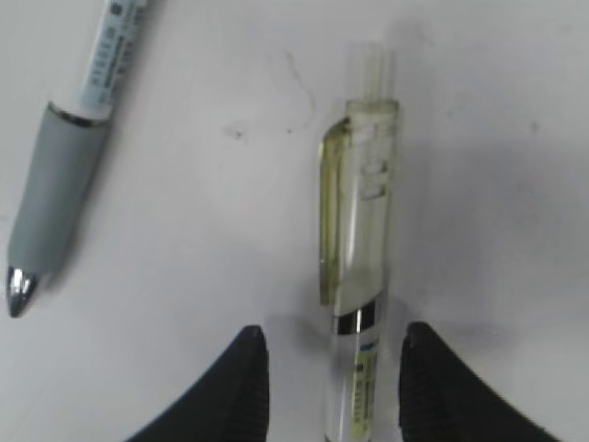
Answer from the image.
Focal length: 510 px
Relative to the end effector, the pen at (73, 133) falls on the left.
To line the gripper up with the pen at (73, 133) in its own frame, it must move 4.8 centimetres up.
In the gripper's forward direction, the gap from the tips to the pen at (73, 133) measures 0.6 centimetres.
